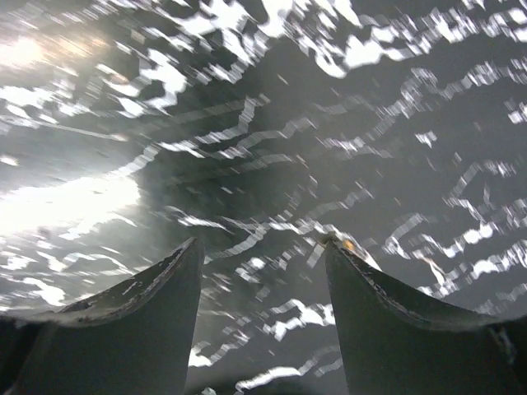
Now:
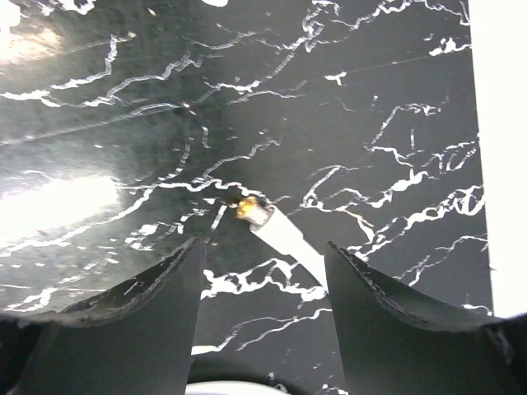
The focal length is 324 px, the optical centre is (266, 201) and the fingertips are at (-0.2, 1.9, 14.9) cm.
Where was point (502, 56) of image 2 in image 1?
out of view
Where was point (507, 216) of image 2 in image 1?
out of view
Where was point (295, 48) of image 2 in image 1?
[397, 115]
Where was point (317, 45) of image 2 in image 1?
[415, 113]
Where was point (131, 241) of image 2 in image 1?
[244, 274]
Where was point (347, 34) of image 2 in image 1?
[441, 104]
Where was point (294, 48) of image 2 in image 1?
[396, 115]
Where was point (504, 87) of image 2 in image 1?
out of view
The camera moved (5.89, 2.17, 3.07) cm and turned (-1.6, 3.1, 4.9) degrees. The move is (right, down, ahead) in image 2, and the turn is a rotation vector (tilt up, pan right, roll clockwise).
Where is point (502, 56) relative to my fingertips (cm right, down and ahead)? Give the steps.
Same point in image 1: out of view, so can't triangulate
Depth ≈ 25.2 cm
Right of the camera ≈ 18.6 cm
Down from the camera ≈ -11.4 cm
Offset = (right, down, depth) − fingertips = (18.6, -11.4, 25.2) − (-0.2, 1.9, 14.9) = (18.8, -13.3, 10.3) cm
If I closed now, would that point be between the fingertips? no
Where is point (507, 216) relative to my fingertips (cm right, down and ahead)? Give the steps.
Same point in image 1: out of view, so can't triangulate
Depth ≈ 29.1 cm
Right of the camera ≈ 22.0 cm
Down from the camera ≈ 1.4 cm
Offset = (right, down, depth) − fingertips = (22.0, 1.4, 29.1) − (-0.2, 1.9, 14.9) = (22.2, -0.5, 14.2) cm
If I closed now, would that point be between the fingertips? no
